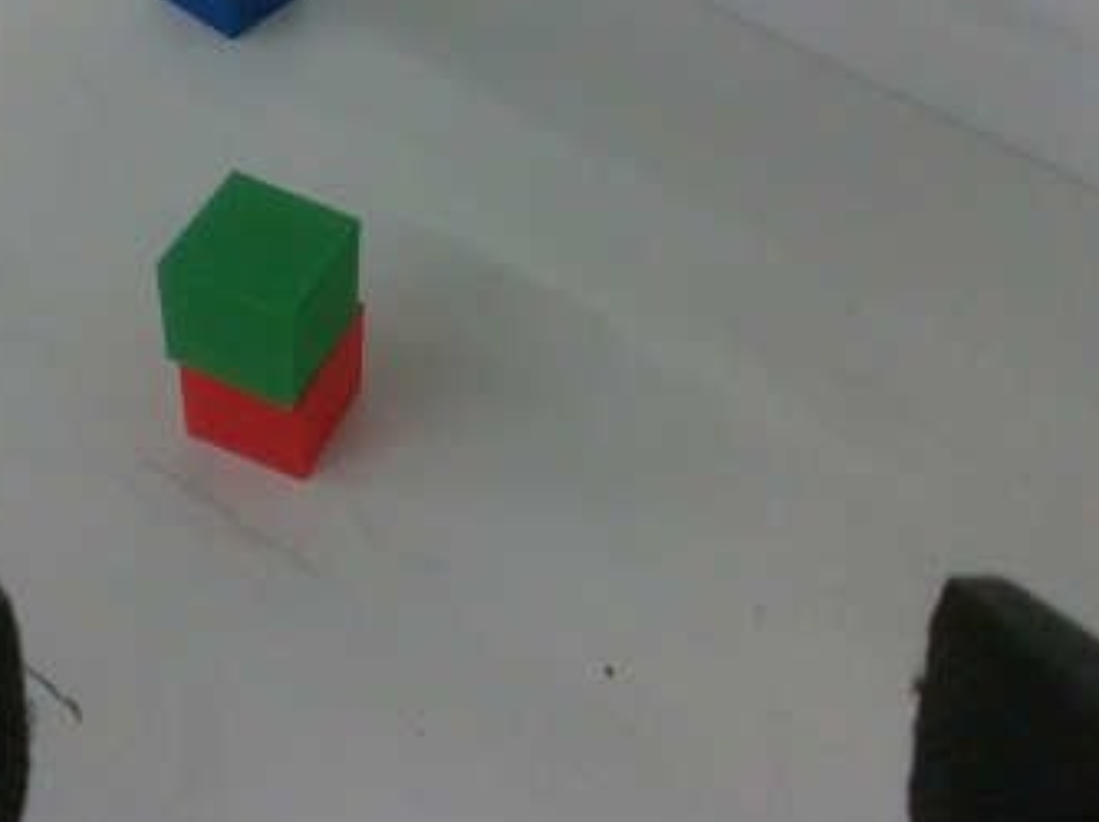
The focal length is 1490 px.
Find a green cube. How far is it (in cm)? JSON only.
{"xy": [261, 261], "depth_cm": 49.1}
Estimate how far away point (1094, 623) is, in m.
0.54
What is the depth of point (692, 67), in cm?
72.7
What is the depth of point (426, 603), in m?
0.53
